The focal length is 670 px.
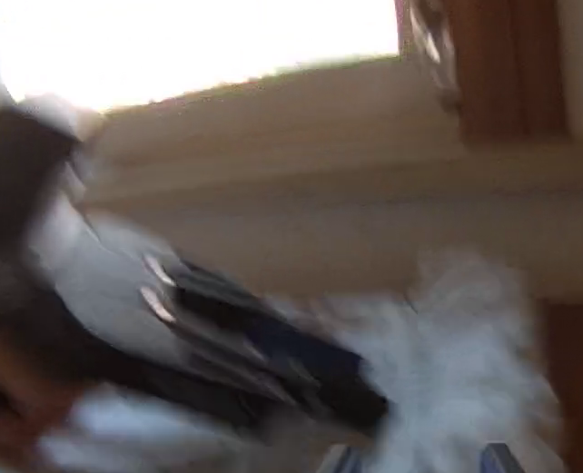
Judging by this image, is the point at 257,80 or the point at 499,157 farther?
the point at 257,80

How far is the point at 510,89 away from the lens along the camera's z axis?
0.42 metres

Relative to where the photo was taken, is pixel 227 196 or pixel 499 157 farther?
pixel 227 196

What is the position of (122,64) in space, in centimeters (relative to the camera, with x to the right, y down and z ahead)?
(-19.4, -19.2, 73.3)

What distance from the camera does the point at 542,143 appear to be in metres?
0.42

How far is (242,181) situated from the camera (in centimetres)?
51.0

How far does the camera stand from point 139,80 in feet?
2.38

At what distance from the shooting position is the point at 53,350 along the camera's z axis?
0.23 meters

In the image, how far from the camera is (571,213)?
43.2 centimetres

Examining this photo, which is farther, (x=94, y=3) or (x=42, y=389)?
(x=94, y=3)

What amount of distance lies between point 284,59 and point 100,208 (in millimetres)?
222

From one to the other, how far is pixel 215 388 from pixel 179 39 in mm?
528

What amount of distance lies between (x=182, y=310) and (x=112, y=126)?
522mm

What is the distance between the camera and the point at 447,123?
56.2cm

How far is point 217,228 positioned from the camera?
57.6cm

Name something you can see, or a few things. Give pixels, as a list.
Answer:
- white garment (468, 346)

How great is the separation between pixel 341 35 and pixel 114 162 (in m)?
0.28

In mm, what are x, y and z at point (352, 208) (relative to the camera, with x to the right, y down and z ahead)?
(43, -20, 475)
